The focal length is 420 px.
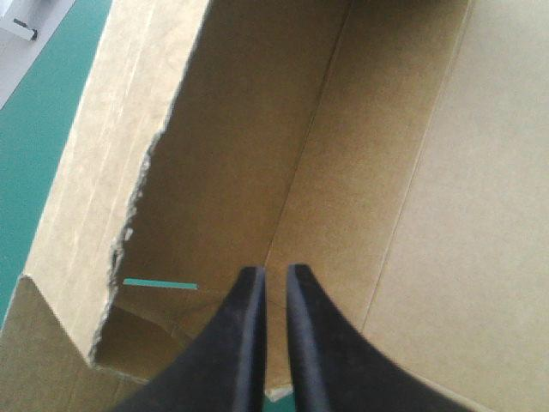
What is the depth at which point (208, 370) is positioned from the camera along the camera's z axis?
7.0 cm

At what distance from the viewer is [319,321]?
0.281ft

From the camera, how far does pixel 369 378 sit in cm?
6.6

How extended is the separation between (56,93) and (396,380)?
0.58 metres

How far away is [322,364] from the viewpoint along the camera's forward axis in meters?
0.07

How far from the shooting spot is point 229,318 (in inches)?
3.46

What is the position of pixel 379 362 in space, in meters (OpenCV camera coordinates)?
(0.018, 0.030, 0.071)

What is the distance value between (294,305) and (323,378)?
0.095ft

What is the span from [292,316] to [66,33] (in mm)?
573

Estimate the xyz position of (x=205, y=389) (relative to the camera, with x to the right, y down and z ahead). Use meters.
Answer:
(-0.010, 0.031, 0.064)

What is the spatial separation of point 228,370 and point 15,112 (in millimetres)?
636

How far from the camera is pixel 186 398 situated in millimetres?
62

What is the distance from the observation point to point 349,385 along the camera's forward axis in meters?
0.06

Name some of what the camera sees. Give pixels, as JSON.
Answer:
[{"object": "torn-edged wall", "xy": [214, 154]}]

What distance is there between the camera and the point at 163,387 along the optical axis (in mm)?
65
